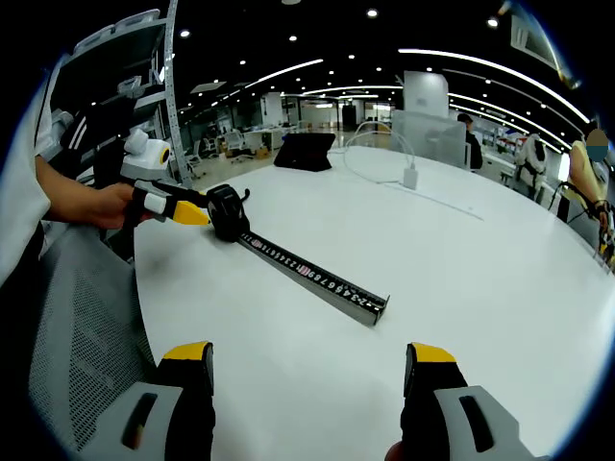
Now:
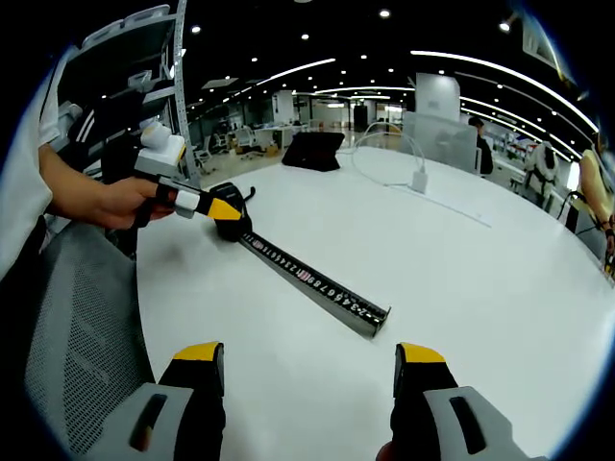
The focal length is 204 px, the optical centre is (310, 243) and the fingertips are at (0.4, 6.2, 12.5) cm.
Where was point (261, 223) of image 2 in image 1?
[259, 223]
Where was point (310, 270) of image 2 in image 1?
[310, 265]
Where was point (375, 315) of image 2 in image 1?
[375, 304]
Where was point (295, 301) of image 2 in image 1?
[295, 295]
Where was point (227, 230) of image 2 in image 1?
[225, 231]
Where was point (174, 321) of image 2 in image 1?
[176, 320]
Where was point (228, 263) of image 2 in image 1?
[227, 262]
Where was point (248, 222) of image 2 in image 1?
[246, 222]
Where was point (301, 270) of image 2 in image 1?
[301, 265]
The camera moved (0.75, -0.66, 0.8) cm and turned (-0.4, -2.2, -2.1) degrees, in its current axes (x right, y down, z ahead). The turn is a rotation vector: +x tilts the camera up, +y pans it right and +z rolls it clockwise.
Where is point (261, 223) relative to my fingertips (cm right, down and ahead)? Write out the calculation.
In image 1: (259, 223)
Lens distortion: small
Corrected for the turn = (259, 223) rotated by (0.4, 2.2, 2.1) degrees = (268, 220)
Disparity in x = 268 - 261 = 7 px, too small to triangulate
Depth by eye ~ 35.5 cm
Right of the camera ~ -8.8 cm
Down from the camera ~ -3.7 cm
Offset = (right, down, depth) - fingertips = (-8.8, -3.7, 35.5) - (0.4, 6.2, 12.5) = (-9.2, -9.9, 23.0) cm
Between the fingers? no
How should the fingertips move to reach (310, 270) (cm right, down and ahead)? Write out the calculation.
In image 1: (310, 265)
Lens distortion: small
Corrected for the turn = (310, 265) rotated by (0.4, 2.2, 2.1) degrees = (317, 264)
Disparity in x = 317 - 310 = 7 px, too small to triangulate
Depth by eye ~ 23.2 cm
Right of the camera = (x - centre x) * depth / focal length = (310 - 310) * 23.2 / 204 = 0.0 cm
Down from the camera = (y - centre y) * depth / focal length = (270 - 243) * 23.2 / 204 = 3.1 cm
Offset = (right, down, depth) - fingertips = (0.0, 3.1, 23.2) - (0.4, 6.2, 12.5) = (-0.4, -3.1, 10.7) cm
Between the fingers? no
